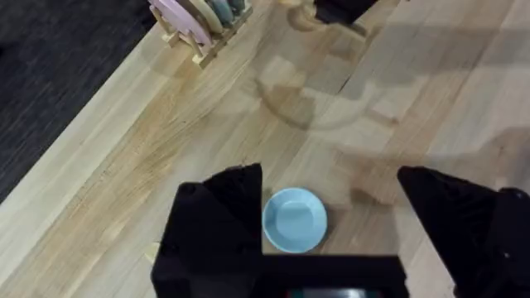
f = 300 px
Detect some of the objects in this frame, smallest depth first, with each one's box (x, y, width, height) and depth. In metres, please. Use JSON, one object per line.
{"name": "blue plate", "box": [262, 188, 65, 65], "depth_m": 0.376}
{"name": "wooden dish rack", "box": [150, 2, 103, 67], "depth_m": 0.449}

